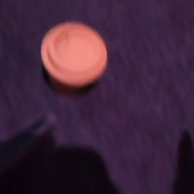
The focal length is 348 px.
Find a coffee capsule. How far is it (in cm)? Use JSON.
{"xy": [75, 54], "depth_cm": 16.0}
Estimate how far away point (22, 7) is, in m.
0.198
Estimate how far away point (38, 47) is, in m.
0.189
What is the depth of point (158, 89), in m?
0.199
